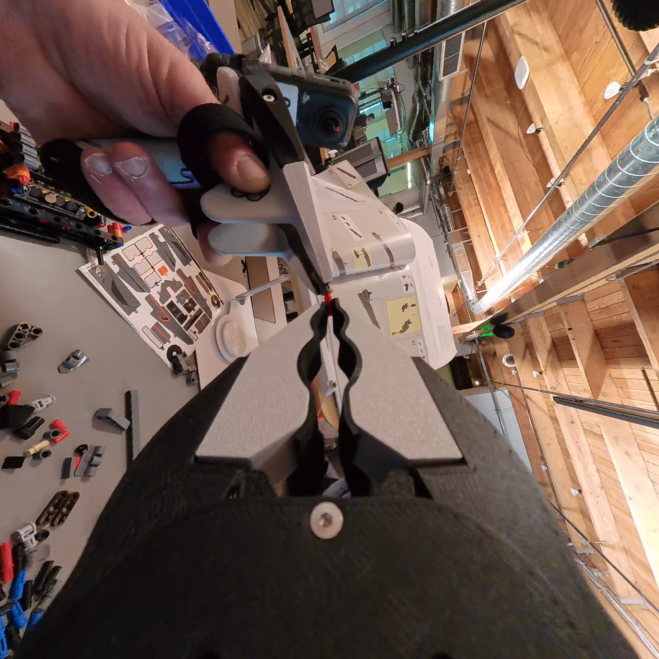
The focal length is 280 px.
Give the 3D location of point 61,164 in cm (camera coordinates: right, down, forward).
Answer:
(-13.9, -8.5, 14.3)

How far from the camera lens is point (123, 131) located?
0.15 metres

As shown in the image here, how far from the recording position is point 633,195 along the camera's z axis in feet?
8.58

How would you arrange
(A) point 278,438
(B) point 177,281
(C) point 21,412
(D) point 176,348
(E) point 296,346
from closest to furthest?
(A) point 278,438, (E) point 296,346, (C) point 21,412, (D) point 176,348, (B) point 177,281

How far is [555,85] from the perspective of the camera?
3.12m

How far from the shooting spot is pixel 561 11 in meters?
3.03

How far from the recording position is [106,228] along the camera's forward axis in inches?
12.01

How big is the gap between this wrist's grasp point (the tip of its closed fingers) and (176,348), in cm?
28.8

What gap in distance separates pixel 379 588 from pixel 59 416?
0.987ft

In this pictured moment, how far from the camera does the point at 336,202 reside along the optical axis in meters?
0.44

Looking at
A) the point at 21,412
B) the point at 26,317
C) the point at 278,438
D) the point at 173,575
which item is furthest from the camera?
the point at 26,317

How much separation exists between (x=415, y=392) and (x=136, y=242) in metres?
0.38

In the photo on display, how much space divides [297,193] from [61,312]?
0.25 metres

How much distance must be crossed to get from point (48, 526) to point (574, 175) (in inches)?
169.85

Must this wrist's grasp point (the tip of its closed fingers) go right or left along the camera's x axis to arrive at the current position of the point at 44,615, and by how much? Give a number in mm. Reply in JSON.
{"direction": "left", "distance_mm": 44}

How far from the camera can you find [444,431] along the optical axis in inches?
2.75

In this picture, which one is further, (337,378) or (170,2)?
(170,2)

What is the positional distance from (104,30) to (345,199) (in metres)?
0.36

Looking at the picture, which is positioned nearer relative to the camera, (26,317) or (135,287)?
(26,317)

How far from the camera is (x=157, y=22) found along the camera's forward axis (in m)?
0.41

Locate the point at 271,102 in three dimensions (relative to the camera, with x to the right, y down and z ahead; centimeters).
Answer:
(-3.0, -11.9, 14.5)

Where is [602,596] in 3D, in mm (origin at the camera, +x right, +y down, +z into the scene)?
(4307, 4215, 4367)

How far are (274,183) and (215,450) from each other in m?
0.14

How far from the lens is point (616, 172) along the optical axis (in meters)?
1.89

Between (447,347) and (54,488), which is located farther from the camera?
(447,347)

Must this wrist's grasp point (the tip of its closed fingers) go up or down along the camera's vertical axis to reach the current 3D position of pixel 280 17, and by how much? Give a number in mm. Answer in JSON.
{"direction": "up", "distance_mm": 2528}

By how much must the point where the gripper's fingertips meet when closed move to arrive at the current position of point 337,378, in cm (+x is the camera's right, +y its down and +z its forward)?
(1.0, 8.4, 23.8)
